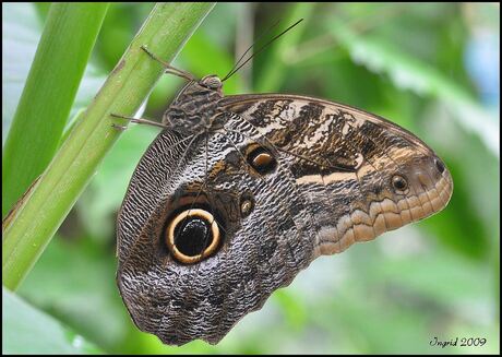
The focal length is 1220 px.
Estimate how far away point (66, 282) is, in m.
0.455
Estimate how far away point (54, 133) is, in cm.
24.7
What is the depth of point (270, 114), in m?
0.316
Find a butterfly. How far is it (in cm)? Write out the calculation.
Location: (258, 203)
Edges: (120, 262), (411, 134)
Size in pixels = √((411 − 120)² + (262 − 134)²) = 318 px
Actual size ≈ 8.2 cm
Depth = focal length × actual size ÷ size in pixels = 1220 × 8.2 ÷ 318 = 31.5 cm
